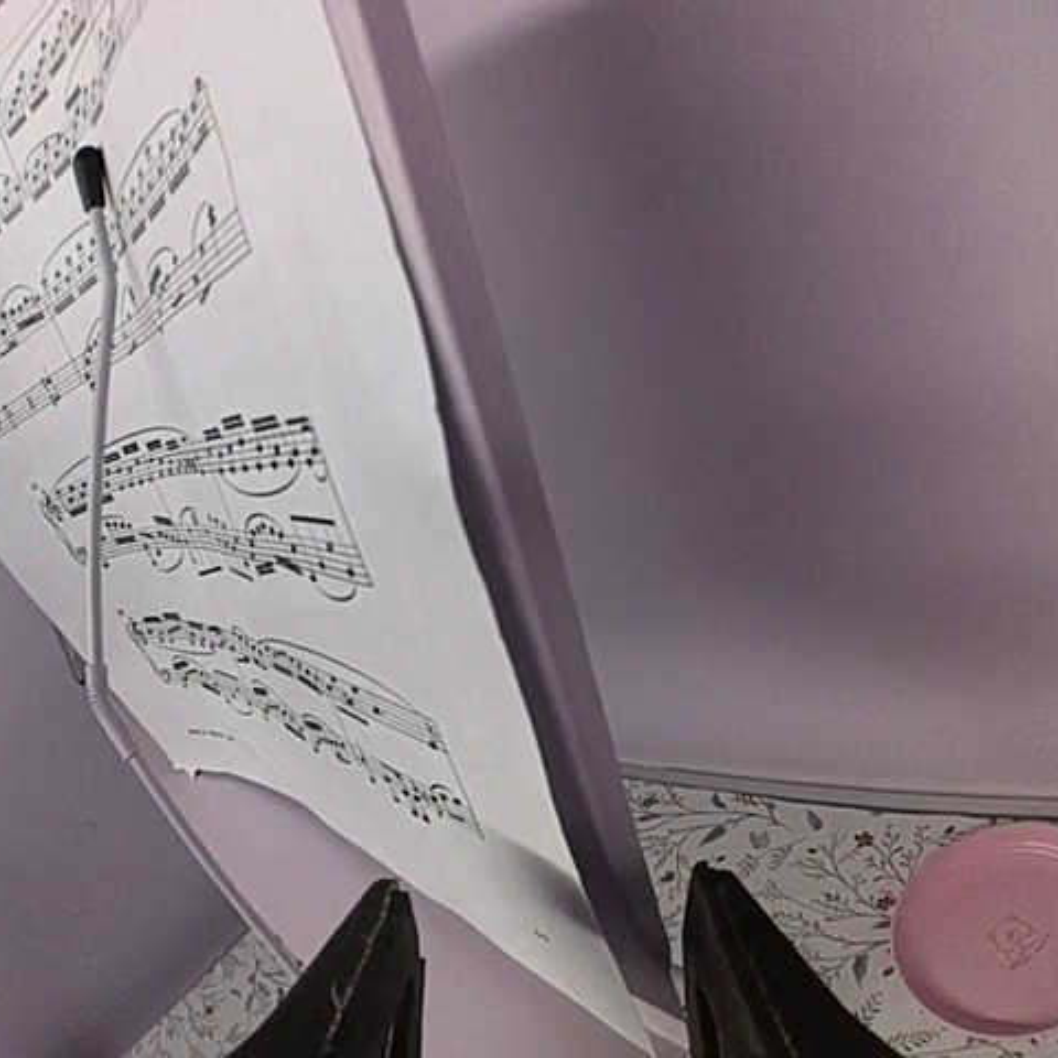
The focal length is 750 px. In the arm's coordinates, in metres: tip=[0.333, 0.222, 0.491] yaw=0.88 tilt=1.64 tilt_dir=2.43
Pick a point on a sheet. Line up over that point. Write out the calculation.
Sheet: pixel (305, 644)
Where the gripper would land: (557, 918)
Offset right in the picture ≈ -0.032 m
Offset up in the picture ≈ 0.039 m
Picture right, in the arm's axes = (cos(yaw), sin(yaw)) = (cos(0.88), sin(0.88)) = (0.637, 0.771)
Picture up, in the arm's axes = (-sin(yaw), cos(yaw)) = (-0.771, 0.637)
Move = offset right × picture right + offset up × picture up = -0.032 × (0.637, 0.771) + 0.039 × (-0.771, 0.637) = (-0.050, 0.000) m
Target = tip + move = (0.333, 0.222) + (-0.050, 0.000) = (0.283, 0.222) m
Distance to move = √((-0.050)² + 0.000²) = 0.050 m
Lined up to begin with (within 0.02 m)? 0.050 ≥ 0.02, so no
